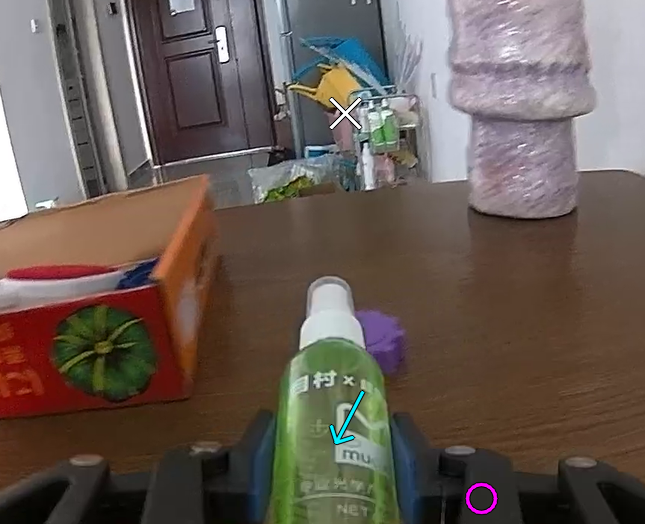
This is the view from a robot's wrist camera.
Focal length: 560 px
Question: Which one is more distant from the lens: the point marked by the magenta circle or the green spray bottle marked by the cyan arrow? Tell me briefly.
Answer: The green spray bottle marked by the cyan arrow, it's more distant.

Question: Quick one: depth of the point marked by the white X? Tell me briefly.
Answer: Approximately 2.54 m.

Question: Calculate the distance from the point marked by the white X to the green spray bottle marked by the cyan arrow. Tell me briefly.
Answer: roughly 2.53 m

